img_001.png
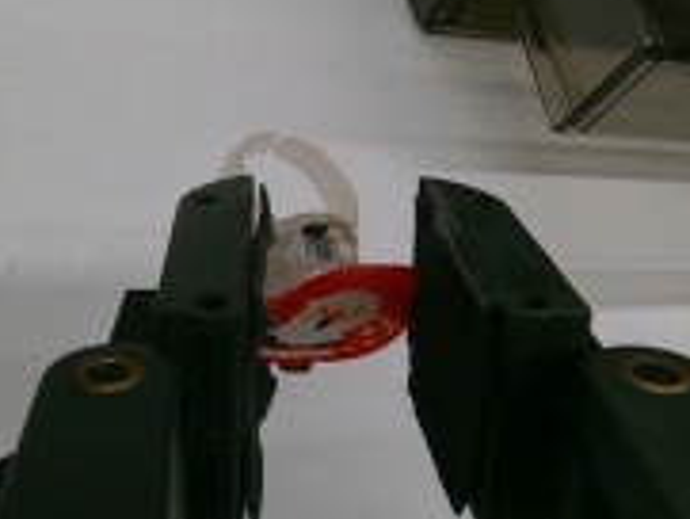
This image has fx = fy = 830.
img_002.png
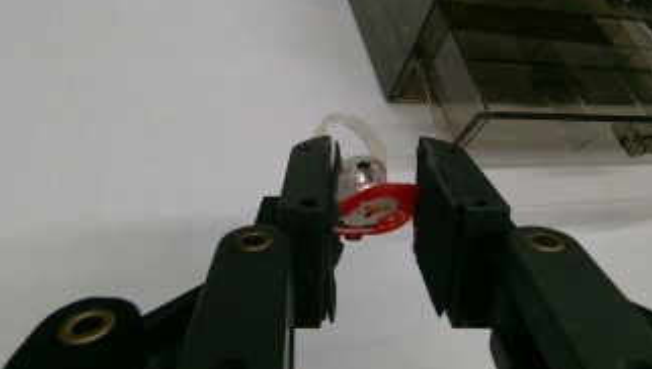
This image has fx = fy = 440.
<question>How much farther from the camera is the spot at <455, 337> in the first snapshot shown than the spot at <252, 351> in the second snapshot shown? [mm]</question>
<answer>37 millimetres</answer>
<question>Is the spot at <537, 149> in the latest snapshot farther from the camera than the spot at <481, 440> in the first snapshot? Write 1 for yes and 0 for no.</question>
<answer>1</answer>
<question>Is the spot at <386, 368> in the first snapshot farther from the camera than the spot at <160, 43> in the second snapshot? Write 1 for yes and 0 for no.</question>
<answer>0</answer>
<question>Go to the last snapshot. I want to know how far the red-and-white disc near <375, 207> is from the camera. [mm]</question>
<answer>101 millimetres</answer>
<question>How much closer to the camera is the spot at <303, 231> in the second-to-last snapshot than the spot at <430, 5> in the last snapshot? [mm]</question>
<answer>104 millimetres</answer>
